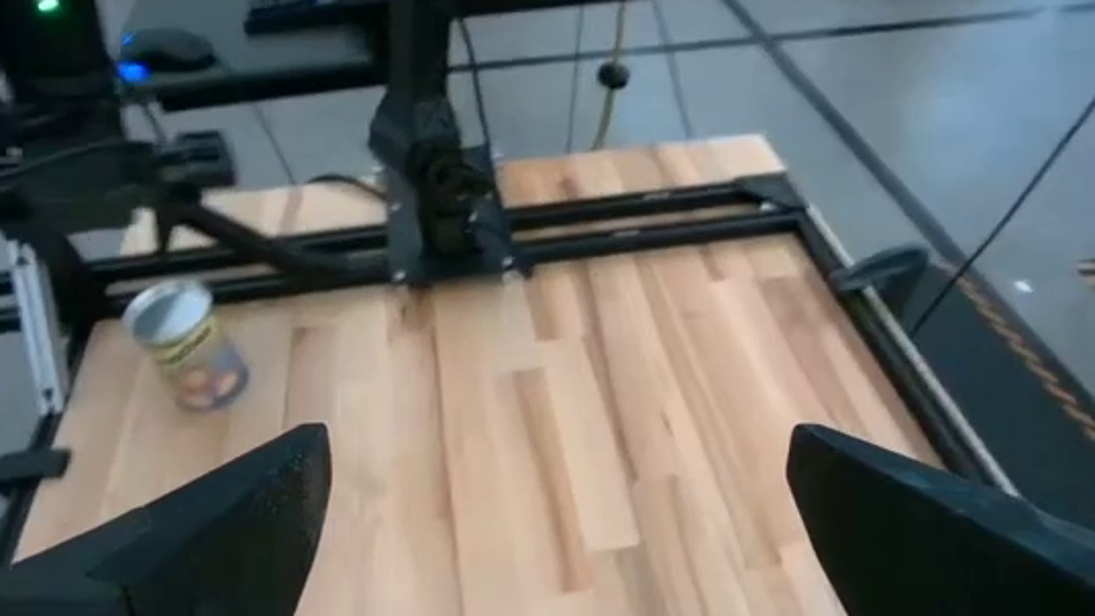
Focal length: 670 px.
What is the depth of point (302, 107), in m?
0.970
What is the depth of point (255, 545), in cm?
8.1
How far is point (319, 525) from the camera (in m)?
0.103
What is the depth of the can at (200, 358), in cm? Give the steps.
True span: about 11.6 cm
Edge pixels: (152, 287), (229, 402)
Span in the image = sqrt((229 - 152)^2 + (402 - 287)^2) = 138 px
Depth = focal length * true span / span in the image = 670 * 11.6 / 138 = 56.3 cm
